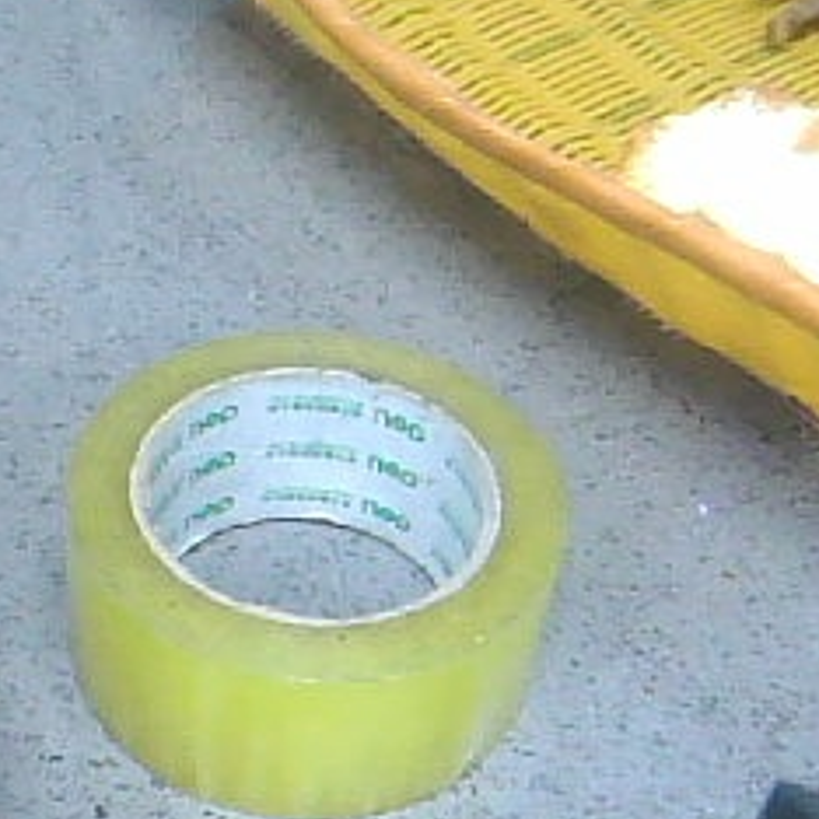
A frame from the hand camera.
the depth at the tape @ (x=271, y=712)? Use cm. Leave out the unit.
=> 34.9
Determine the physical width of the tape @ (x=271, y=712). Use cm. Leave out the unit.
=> 10.2
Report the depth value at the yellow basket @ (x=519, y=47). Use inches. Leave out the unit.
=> 23.4
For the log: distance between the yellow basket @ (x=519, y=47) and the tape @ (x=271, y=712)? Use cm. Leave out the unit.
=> 33.3
